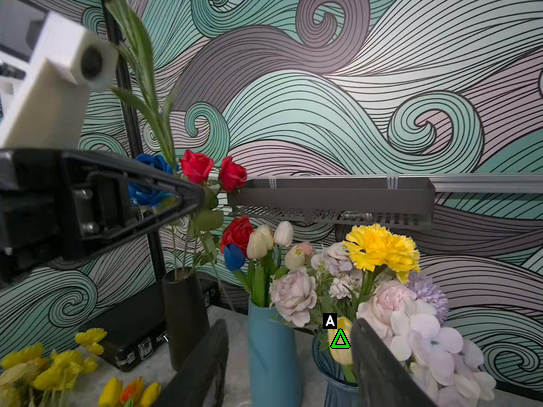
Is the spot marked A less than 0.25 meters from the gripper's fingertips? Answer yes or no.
yes
